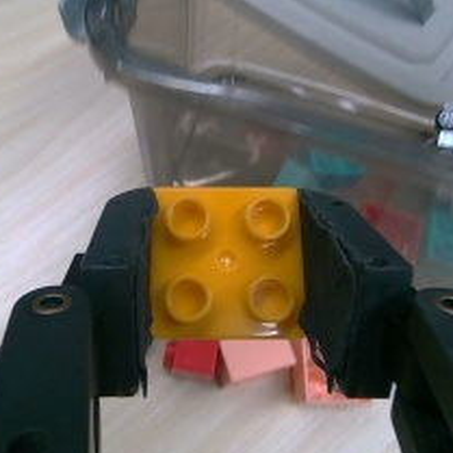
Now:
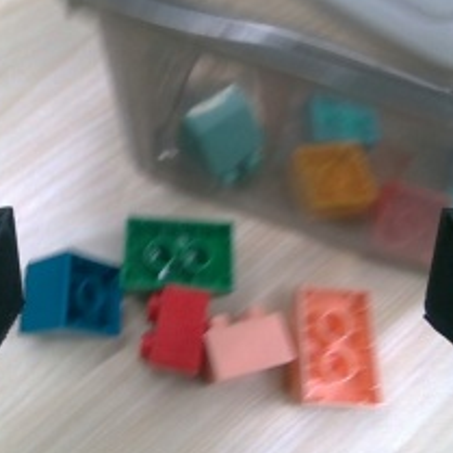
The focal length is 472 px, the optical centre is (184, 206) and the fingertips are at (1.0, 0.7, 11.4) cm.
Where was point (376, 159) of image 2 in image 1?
[363, 187]
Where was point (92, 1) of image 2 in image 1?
[122, 72]
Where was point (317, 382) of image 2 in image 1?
[318, 384]
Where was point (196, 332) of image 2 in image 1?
[212, 341]
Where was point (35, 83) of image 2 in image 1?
[65, 127]
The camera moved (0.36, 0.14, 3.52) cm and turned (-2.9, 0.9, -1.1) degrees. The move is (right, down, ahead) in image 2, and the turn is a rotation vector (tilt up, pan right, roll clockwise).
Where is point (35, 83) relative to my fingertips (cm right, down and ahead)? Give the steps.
Same point in image 1: (65, 127)
Lens distortion: small
With the camera's turn undone = (65, 127) rotated by (2.9, -0.9, 1.1) degrees = (58, 99)
Parallax in x = 58 - 35 = 23 px
Pixels from centre = 58 - 184 = -126 px
Depth = (focal length * move right - pixels from centre * move ahead) / parallax = (472 * 0.36 - (-126) * 3.52) / 23 = (169.92 - (-443.52)) / 23 = 613.44 / 23 = 26.7 cm
Right of the camera = (x - centre x) * depth / focal length = (35 - 184) * 26.7 / 472 = -8.4 cm
Down from the camera = (y - centre y) * depth / focal length = (83 - 206) * 26.7 / 472 = -7.0 cm
From the fingertips = (right, down, depth) - fingertips = (-8.4, -7.0, 26.7) - (1.0, 0.7, 11.4) = (-9.4, -7.7, 15.3) cm
If I closed now, would that point be between the fingertips? no
